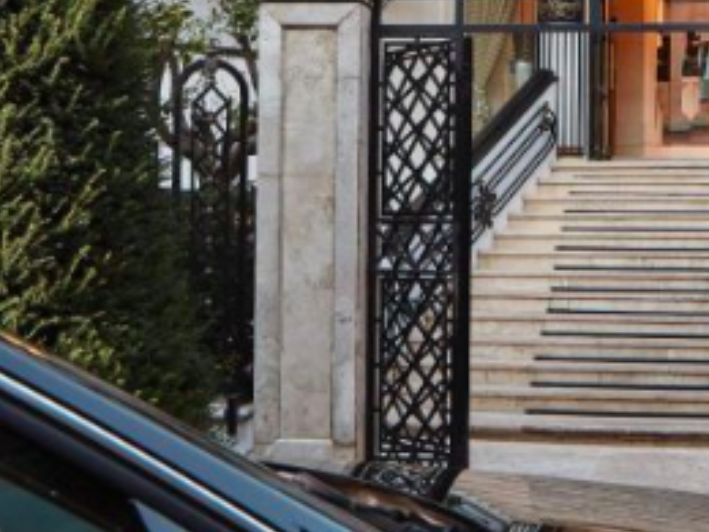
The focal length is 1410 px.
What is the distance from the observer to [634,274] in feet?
41.3

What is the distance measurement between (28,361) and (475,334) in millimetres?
10643

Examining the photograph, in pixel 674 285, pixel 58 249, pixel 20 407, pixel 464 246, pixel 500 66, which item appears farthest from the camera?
pixel 500 66

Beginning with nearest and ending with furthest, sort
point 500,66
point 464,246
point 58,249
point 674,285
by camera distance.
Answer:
point 58,249
point 464,246
point 674,285
point 500,66

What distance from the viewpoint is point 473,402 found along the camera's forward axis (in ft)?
36.6

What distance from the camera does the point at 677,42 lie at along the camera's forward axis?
19.3 metres

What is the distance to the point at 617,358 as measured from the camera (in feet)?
37.1

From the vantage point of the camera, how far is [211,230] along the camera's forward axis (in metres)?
8.64

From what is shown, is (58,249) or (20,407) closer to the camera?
(20,407)

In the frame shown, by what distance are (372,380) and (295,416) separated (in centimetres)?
45

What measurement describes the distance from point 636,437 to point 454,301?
9.81 ft

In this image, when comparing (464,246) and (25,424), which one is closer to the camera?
(25,424)

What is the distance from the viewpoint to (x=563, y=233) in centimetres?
1365

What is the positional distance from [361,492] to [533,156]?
14.0 metres

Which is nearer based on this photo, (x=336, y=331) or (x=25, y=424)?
(x=25, y=424)

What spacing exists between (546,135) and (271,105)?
8.90m

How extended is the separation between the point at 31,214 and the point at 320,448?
3.57m

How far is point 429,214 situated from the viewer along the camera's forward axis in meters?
7.94

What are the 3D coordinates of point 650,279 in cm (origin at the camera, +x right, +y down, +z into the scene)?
(264, 13, 1246)

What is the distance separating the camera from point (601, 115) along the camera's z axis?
1680 cm

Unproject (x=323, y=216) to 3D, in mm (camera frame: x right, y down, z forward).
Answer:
(-160, -270, 7780)

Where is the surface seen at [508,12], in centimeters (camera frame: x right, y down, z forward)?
(191, -316, 1738)

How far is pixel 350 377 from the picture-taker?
25.5ft
